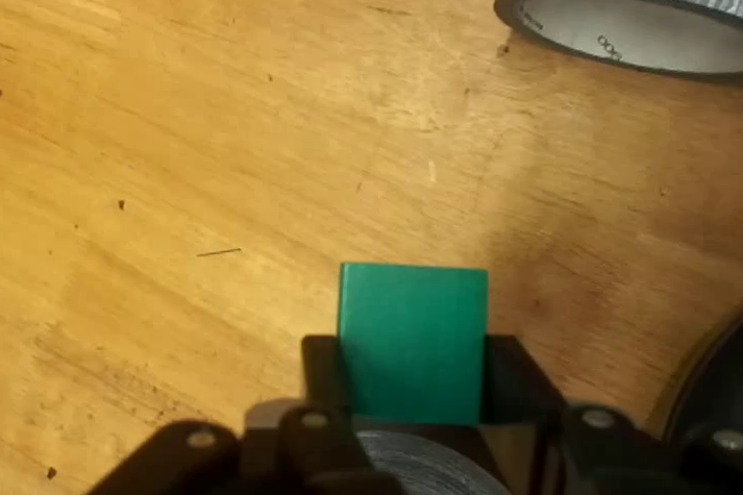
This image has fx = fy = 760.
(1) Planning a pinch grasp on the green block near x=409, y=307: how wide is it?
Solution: roughly 3.1 centimeters
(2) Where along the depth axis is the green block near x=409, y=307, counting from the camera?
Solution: roughly 16.6 centimeters
